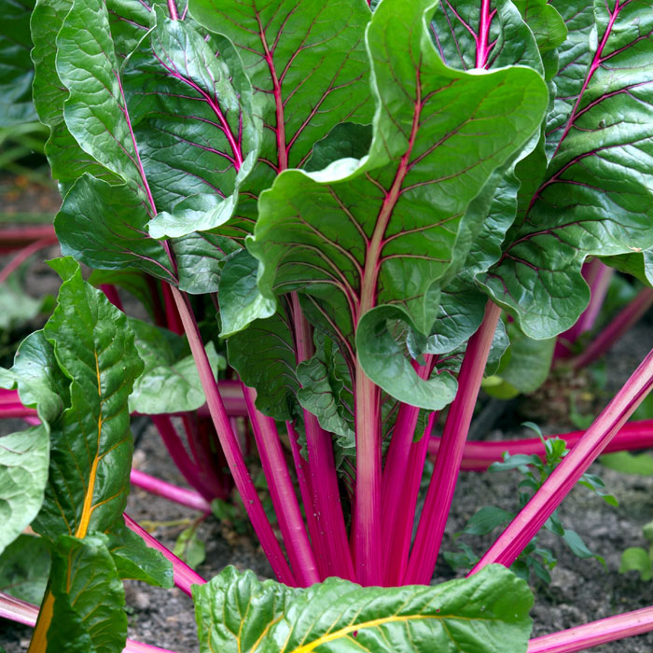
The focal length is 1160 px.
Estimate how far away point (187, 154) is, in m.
0.863
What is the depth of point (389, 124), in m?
0.704
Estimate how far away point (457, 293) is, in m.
0.836
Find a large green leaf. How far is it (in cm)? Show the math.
Location: (365, 616)
Opposite edges: (197, 616), (527, 616)
Size in the image = 527 - 197 = 330 px
True size ≈ 20.7 cm
Distance = focal length · true size / size in the image = 1160 · 20.7 / 330 = 72.8 cm
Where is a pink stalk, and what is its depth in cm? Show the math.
Location: (232, 446)
Opposite edges: (171, 286), (285, 583)
Size in the image = √((285 - 171)² + (583 - 286)²) = 318 px
True size ≈ 24.4 cm
Distance = focal length · true size / size in the image = 1160 · 24.4 / 318 = 89.0 cm
